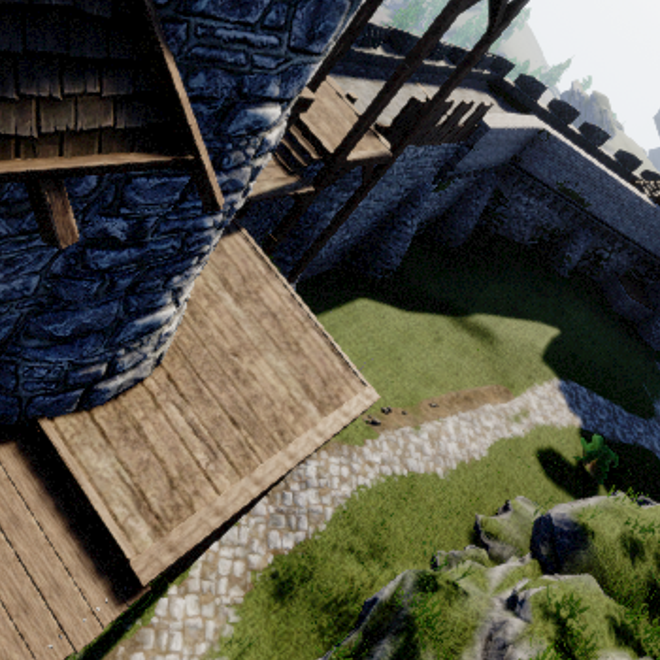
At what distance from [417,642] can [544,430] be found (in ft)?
47.8

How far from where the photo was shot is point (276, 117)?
6341 mm

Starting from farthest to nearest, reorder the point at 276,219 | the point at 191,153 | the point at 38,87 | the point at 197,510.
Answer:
the point at 276,219, the point at 197,510, the point at 191,153, the point at 38,87

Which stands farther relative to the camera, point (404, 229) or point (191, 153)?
point (404, 229)

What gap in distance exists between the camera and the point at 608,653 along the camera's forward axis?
11946mm

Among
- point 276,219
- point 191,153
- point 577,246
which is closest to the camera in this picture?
point 191,153

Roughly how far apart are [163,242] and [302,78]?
2366 millimetres

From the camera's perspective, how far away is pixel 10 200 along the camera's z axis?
17.0 feet

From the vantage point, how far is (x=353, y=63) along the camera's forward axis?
67.7 feet

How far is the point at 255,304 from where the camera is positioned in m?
11.1

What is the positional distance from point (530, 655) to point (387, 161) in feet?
40.4

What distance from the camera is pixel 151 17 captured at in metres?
4.06

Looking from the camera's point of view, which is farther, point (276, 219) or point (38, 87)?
point (276, 219)

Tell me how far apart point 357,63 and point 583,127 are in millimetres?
21877

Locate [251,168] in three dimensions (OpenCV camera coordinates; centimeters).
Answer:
(-87, -188, 689)

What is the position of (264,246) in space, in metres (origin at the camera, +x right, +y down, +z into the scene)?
(-1.72, -2.42, 16.93)

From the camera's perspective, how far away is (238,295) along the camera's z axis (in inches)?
435

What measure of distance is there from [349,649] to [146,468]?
6.16 m

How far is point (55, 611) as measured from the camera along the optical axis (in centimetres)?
715

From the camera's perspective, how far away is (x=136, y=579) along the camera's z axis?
7.58 m

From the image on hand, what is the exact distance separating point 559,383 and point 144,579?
24035 mm

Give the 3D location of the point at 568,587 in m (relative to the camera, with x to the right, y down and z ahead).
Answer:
(5.06, 5.27, 13.07)
